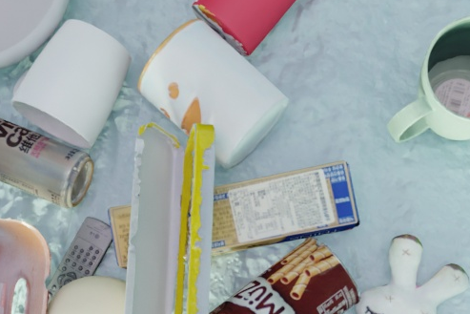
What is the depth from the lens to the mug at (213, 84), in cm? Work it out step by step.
Opposite edges: (159, 45), (263, 138)
Real span parallel to the image plane ≈ 12.0 cm
Span in the image = √((263 − 159)² + (138 − 45)²) = 140 px
Focal length ≈ 870 px
Depth = focal length × real span / span in the image = 870 × 12.0 / 140 = 74.6 cm
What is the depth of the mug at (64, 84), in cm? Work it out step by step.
Opposite edges: (101, 29), (44, 131)
Real span parallel to the image plane ≈ 10.5 cm
Span in the image = √((101 − 44)² + (131 − 29)²) = 117 px
Depth = focal length × real span / span in the image = 870 × 10.5 / 117 = 78.1 cm
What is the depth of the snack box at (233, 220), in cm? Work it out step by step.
Opposite edges: (114, 241), (354, 193)
Real span parallel to the image plane ≈ 21.0 cm
Span in the image = √((354 − 114)² + (241 − 193)²) = 245 px
Depth = focal length × real span / span in the image = 870 × 21.0 / 245 = 74.6 cm
